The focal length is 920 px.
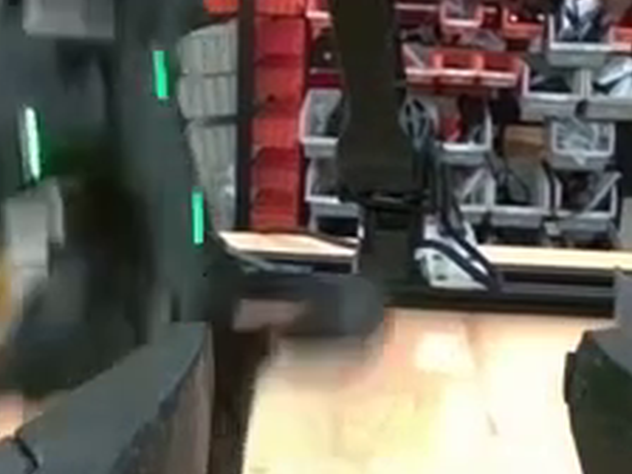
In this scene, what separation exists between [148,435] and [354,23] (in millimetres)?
579

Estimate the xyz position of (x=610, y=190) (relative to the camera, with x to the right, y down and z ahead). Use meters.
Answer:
(0.786, -0.126, 2.447)

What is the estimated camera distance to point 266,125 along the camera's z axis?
2894 mm

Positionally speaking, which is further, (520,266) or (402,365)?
(520,266)

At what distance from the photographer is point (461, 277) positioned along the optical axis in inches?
31.16

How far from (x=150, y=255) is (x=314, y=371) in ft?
1.157

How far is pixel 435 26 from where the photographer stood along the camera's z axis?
95.53 inches

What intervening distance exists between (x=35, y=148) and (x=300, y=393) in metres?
0.366

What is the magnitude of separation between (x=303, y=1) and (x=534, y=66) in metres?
0.769

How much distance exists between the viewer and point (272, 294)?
1.172ft

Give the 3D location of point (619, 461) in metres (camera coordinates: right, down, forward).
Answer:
(0.030, 0.022, 0.092)

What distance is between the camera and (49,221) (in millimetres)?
295

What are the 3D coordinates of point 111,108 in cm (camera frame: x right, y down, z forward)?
(-7.1, -4.5, 31.4)

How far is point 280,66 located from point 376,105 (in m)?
2.201

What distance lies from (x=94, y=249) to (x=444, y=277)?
52.0cm

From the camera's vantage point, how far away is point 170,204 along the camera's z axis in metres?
0.326

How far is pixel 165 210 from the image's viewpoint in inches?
12.76

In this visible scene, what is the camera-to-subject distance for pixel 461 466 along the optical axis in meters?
0.537

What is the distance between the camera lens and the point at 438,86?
244.9 centimetres
